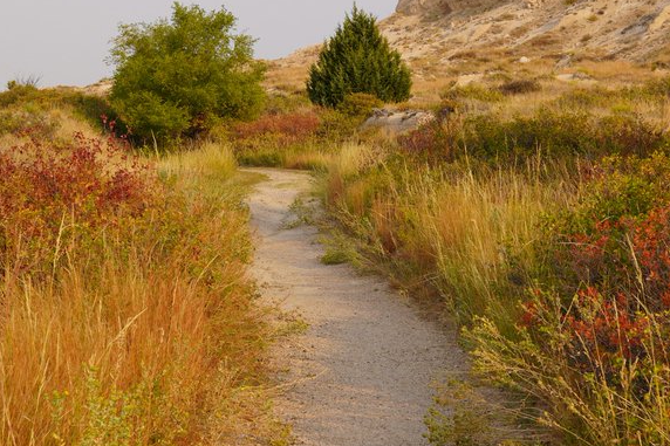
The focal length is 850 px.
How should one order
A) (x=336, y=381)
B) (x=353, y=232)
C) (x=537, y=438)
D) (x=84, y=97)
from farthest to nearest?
1. (x=84, y=97)
2. (x=353, y=232)
3. (x=336, y=381)
4. (x=537, y=438)

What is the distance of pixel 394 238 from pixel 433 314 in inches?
89.3

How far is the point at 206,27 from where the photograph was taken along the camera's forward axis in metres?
24.6

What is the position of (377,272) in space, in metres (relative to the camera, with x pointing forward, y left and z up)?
(8.78, -0.44, -0.50)

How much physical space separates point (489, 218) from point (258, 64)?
64.2 feet

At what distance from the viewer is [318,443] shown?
4.54 metres

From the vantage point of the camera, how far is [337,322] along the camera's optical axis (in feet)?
23.2

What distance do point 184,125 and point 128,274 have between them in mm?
19010

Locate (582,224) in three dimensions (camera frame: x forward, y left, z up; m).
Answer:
(5.66, -1.64, 0.00)

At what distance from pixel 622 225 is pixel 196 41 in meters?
20.7

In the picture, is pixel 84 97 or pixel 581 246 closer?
pixel 581 246

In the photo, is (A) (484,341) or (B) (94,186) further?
(B) (94,186)

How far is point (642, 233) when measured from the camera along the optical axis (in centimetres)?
462

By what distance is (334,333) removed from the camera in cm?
674

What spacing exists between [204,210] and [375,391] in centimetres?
390

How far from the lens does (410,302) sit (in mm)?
7582

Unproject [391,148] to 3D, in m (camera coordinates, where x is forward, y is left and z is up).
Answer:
(14.25, -0.95, 1.26)

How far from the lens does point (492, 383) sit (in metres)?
5.06

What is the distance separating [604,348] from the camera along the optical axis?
4079 mm

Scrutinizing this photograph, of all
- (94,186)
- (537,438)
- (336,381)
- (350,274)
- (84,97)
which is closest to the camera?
(537,438)

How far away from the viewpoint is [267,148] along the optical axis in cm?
2202

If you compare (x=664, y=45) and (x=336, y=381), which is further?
(x=664, y=45)

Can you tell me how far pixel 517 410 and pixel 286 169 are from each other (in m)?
16.4
